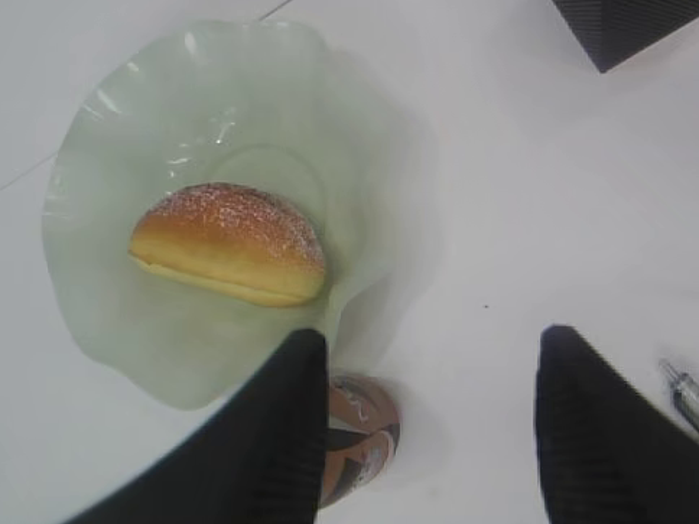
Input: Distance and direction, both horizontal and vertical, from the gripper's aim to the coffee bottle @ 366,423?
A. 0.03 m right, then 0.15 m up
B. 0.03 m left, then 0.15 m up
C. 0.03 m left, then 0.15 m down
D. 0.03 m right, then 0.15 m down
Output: C
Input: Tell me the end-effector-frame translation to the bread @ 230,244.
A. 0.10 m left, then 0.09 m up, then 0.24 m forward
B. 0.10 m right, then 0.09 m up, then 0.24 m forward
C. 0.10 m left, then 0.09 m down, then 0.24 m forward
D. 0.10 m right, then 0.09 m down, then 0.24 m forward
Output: C
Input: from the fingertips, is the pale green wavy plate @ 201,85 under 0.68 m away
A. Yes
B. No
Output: A
